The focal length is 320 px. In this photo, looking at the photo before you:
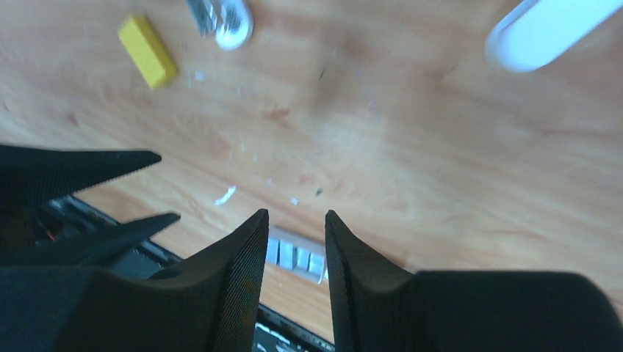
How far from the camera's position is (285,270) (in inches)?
11.63

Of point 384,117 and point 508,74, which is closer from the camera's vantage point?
point 508,74

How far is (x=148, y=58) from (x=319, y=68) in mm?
144

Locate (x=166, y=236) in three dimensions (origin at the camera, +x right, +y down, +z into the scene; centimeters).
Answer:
(-16.1, 7.1, 35.6)

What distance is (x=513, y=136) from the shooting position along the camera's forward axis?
0.18 metres

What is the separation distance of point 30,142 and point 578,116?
1.820 feet

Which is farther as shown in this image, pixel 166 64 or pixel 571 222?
pixel 166 64

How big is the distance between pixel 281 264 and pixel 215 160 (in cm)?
10.8

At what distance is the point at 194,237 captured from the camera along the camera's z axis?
1.099 ft

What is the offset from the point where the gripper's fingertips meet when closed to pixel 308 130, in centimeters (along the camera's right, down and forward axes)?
(0.6, -5.1, 8.0)

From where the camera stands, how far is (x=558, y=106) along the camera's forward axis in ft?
0.53

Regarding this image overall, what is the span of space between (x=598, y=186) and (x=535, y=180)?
1.12 inches

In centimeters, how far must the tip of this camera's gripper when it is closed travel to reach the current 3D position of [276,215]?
12.8

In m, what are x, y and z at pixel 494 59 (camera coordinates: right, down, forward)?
(0.099, -0.061, 0.166)

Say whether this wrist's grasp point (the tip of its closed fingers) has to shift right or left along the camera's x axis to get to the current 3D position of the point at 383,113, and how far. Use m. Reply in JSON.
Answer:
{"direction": "right", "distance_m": 0.053}

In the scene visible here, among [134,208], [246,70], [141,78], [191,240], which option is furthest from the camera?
[134,208]

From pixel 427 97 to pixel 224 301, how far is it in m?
0.17

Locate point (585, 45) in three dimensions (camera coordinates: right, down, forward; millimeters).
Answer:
(132, -61, 150)

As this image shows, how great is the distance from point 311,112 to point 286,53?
4.3cm

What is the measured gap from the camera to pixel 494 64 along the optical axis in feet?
0.55

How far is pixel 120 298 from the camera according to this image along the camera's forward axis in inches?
1.49

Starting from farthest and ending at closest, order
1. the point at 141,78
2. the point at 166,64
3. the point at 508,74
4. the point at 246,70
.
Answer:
the point at 141,78, the point at 166,64, the point at 246,70, the point at 508,74

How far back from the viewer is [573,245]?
0.18 metres

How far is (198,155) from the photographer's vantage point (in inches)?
11.24

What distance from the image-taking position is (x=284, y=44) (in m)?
0.21

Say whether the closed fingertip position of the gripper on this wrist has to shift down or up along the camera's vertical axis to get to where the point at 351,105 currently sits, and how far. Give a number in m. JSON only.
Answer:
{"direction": "up", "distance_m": 0.065}

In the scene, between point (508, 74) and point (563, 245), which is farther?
point (563, 245)
